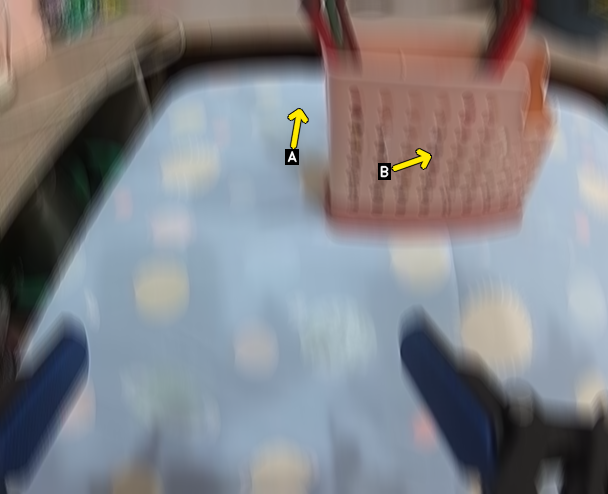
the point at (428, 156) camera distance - 25.5 cm
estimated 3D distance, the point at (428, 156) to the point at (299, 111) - 22.0 cm
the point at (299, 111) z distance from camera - 43.0 cm
